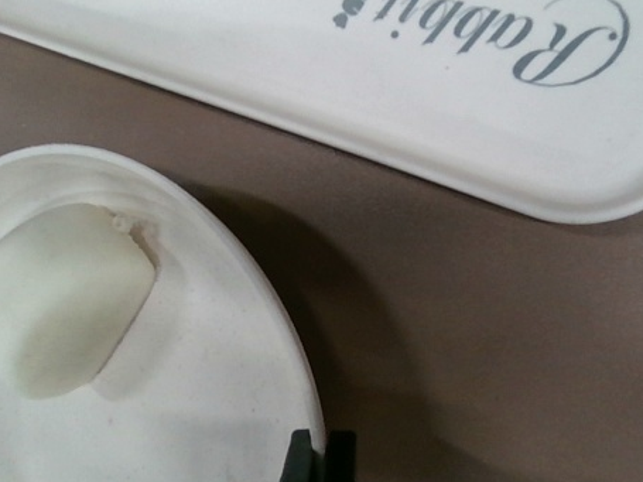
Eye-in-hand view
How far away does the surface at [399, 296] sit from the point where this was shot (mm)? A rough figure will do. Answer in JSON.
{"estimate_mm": 174}

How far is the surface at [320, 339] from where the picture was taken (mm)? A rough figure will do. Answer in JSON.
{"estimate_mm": 186}

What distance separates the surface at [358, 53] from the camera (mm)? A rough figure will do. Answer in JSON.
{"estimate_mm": 178}

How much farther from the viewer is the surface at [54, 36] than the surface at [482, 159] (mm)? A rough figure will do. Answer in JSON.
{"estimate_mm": 76}

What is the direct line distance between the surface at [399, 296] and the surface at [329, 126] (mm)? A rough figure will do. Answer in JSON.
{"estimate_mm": 60}

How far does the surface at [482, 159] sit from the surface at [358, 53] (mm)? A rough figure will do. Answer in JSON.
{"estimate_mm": 54}

